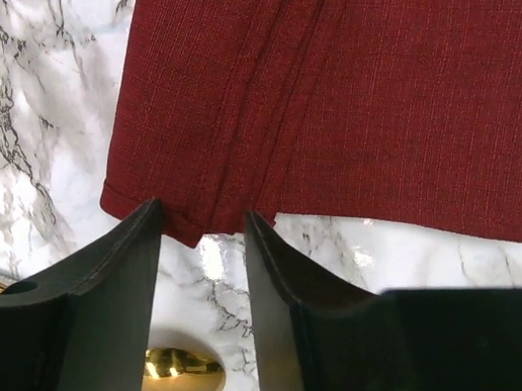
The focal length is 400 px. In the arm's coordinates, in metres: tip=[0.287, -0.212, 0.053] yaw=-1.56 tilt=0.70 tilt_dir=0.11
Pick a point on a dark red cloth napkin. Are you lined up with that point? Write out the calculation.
Dark red cloth napkin: at (322, 69)
Spot straight below the gripper: (205, 204)
Gap right in the picture ≈ 0.049 m
Gap up in the picture ≈ 0.057 m
Picture right, in the arm's axes = (cos(yaw), sin(yaw)) = (cos(-1.56), sin(-1.56)) = (0.011, -1.000)
Picture up, in the arm's axes = (-sin(yaw), cos(yaw)) = (1.000, 0.011)
Move = gap right × picture right + gap up × picture up = 0.049 × (0.011, -1.000) + 0.057 × (1.000, 0.011) = (0.058, -0.048) m
Goal = tip + move = (0.287, -0.212) + (0.058, -0.048) = (0.345, -0.260) m
Distance to move = √(0.058² + (-0.048)²) = 0.075 m
Lined up (within 0.02 m)? 0.075 ≥ 0.02, so no
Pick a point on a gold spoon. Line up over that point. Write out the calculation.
Gold spoon: at (183, 378)
Spot straight below the gripper: (205, 204)
Gap right in the picture ≈ -0.014 m
Gap up in the picture ≈ -0.096 m
Picture right, in the arm's axes = (cos(yaw), sin(yaw)) = (cos(-1.56), sin(-1.56)) = (0.011, -1.000)
Picture up, in the arm's axes = (-sin(yaw), cos(yaw)) = (1.000, 0.011)
Move = gap right × picture right + gap up × picture up = -0.014 × (0.011, -1.000) + (-0.096) × (1.000, 0.011) = (-0.096, 0.013) m
Goal = tip + move = (0.287, -0.212) + (-0.096, 0.013) = (0.191, -0.199) m
Distance to move = √((-0.096)² + 0.013²) = 0.097 m
Lined up already (within 0.02 m)? 0.097 ≥ 0.02, so no
